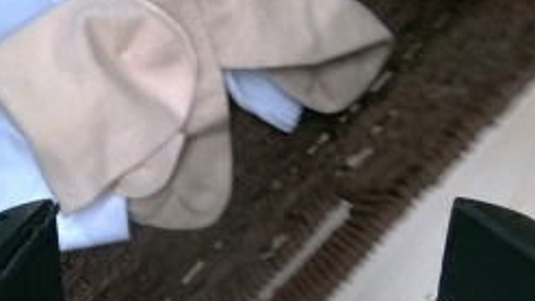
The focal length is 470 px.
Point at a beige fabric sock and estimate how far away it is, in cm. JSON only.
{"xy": [89, 76], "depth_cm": 20.0}
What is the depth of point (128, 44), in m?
0.21
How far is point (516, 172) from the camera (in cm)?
27.7
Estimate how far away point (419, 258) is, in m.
0.27
